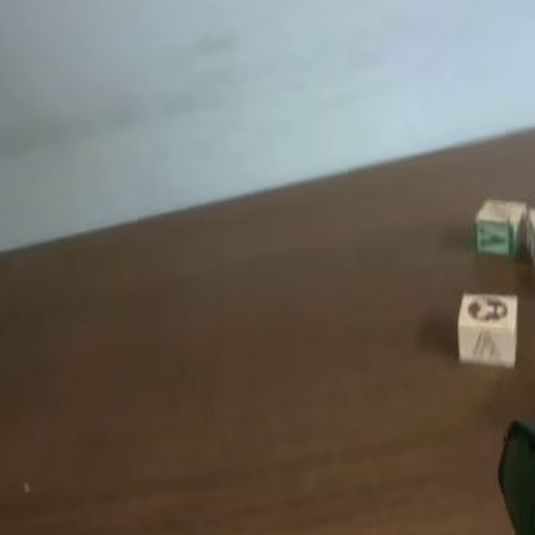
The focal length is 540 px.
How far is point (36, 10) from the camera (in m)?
0.538
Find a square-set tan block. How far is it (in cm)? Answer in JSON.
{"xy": [489, 310], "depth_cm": 31.3}
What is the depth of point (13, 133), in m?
0.606
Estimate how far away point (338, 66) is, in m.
0.559
